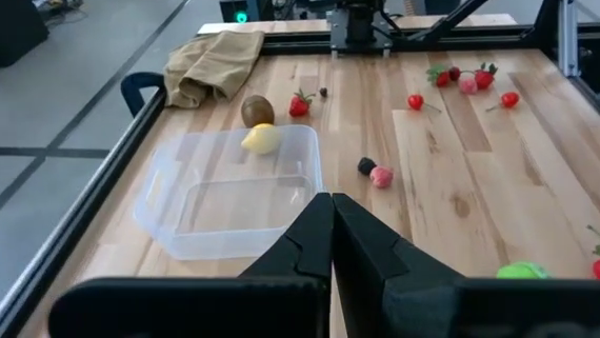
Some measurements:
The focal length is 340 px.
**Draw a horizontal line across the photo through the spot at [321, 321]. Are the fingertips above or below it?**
The fingertips appear above the spot at [321, 321] in the photo.

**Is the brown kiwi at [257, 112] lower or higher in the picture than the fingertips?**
The brown kiwi at [257, 112] is higher in the picture.

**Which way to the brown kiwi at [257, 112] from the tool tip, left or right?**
I'd say left.

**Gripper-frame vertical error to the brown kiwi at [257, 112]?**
You'd move 6.9 cm down.

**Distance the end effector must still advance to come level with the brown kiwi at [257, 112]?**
Close to 42.7 cm.

